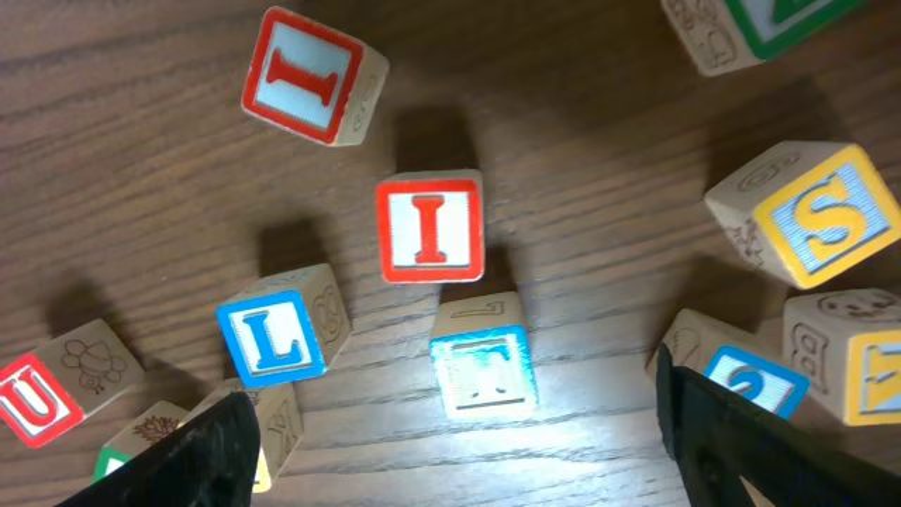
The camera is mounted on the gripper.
Operator: If you pull the blue-lettered cube seen at x=283, y=317 toward the centre of the photo, on which side of it are you, left or right?
1: left
2: right
Robot: 2
Operator: Once the image is turned upside down by a half-turn rotation, is the blue-lettered cube seen at x=283, y=317 on the right or left of the red-lettered cube seen at x=427, y=202?
1: right
2: left
Robot: 1
